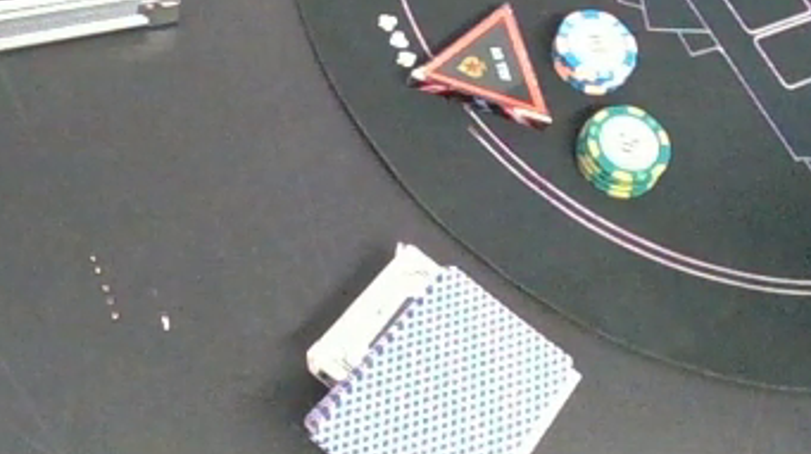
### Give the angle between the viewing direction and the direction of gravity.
26 degrees

